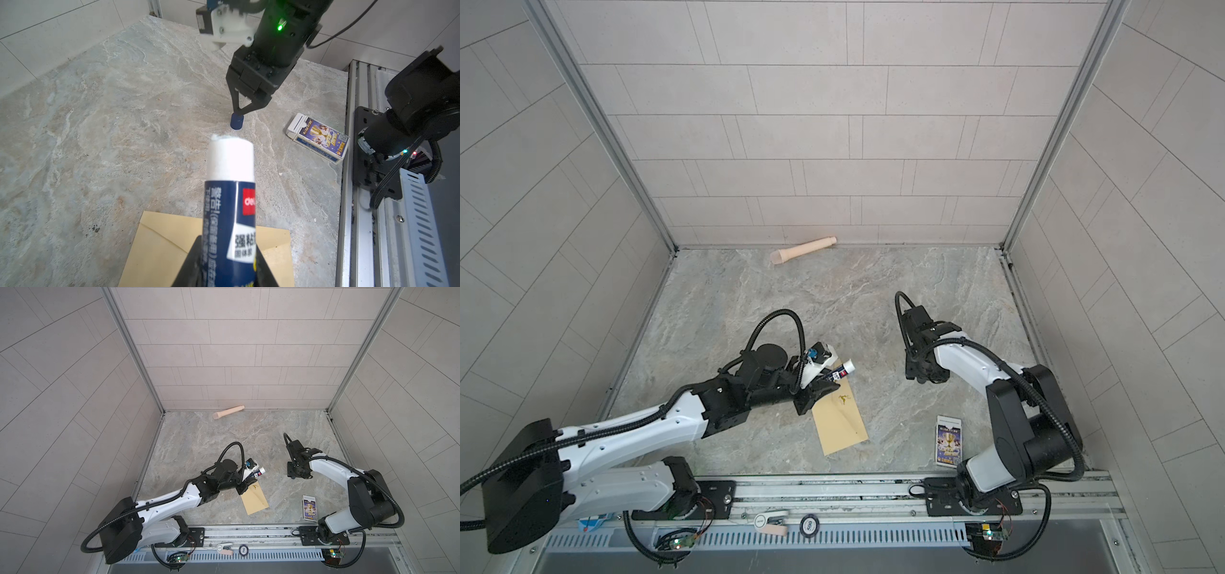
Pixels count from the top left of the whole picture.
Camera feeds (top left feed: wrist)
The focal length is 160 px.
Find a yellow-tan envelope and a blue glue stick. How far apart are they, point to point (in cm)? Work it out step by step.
Yellow-tan envelope: at (159, 248), depth: about 22.1 cm
Blue glue stick: at (230, 211), depth: about 6.6 cm
Difference in the image plane: about 13.4 cm
Depth difference = 22.1 - 6.6 = 15.5 cm
Total distance = sqrt(difference in the image plane^2 + depth difference^2) = sqrt(13.4^2 + 15.5^2) = 20.5 cm
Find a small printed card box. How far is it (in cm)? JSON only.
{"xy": [321, 139], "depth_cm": 31.1}
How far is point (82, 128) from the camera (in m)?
0.324
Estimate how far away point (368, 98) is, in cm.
40.5
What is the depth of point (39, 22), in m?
0.396
